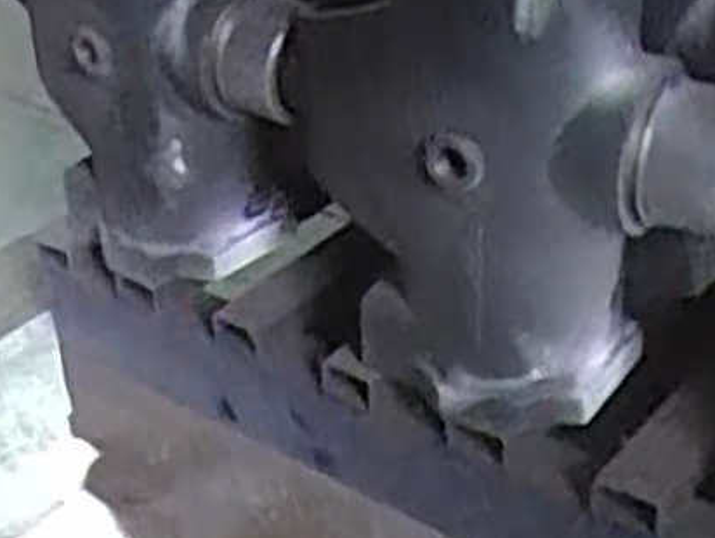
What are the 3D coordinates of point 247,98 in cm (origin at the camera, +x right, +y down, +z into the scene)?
(-8.2, -12.7, 99.8)

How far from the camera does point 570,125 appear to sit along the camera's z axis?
34.03 inches

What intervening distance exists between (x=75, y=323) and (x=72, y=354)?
0.104 ft

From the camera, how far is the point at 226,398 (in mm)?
1112

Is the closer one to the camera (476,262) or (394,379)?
(476,262)

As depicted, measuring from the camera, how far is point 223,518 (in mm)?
1103

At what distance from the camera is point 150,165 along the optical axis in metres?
1.092

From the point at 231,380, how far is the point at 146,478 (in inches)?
4.37

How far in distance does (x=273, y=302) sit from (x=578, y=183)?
1.024ft

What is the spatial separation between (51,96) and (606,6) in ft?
2.187

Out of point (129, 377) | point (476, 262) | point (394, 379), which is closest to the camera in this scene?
point (476, 262)

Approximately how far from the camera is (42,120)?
1333 mm

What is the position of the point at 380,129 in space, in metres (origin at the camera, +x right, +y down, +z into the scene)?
(0.017, -0.102, 0.988)

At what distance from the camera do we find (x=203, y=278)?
1.157 m

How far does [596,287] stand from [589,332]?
1.37 inches

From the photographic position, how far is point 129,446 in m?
1.149

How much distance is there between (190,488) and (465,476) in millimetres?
244

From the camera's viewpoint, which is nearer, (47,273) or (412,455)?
(412,455)

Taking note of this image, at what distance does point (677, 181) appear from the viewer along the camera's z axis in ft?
3.001

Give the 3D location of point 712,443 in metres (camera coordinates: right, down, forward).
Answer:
(0.242, 0.118, 0.940)

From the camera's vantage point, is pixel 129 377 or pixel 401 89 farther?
pixel 129 377

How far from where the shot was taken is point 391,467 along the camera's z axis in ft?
3.463

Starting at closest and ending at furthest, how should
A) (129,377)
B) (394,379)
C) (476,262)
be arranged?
1. (476,262)
2. (394,379)
3. (129,377)
